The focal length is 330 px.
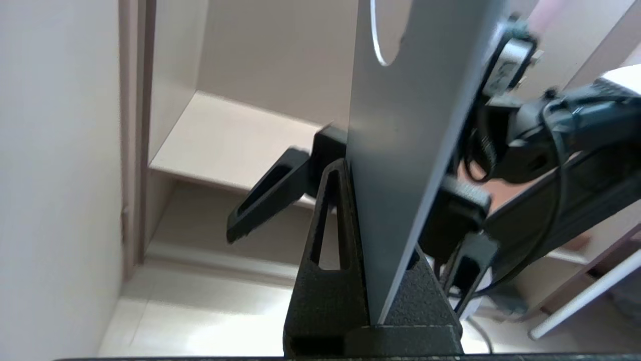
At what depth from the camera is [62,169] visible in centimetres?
48.1

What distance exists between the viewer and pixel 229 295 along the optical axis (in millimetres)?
1043

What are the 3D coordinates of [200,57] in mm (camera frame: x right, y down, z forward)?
(-409, -427, 1094)

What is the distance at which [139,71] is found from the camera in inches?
25.85

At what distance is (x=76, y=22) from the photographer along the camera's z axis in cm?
44.0

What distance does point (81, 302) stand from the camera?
2.134ft

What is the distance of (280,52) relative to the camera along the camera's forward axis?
1.10 m

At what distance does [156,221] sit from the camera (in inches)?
40.81

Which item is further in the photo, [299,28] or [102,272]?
[299,28]

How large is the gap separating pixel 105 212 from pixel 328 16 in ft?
2.76

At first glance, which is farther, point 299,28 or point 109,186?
point 299,28

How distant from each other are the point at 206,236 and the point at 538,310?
4.680ft

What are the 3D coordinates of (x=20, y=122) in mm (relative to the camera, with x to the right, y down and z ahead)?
(-347, -71, 371)

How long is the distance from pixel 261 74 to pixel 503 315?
1410 millimetres

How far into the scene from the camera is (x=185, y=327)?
0.93 metres

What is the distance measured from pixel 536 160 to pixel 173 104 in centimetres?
88.0

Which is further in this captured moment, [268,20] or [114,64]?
[268,20]
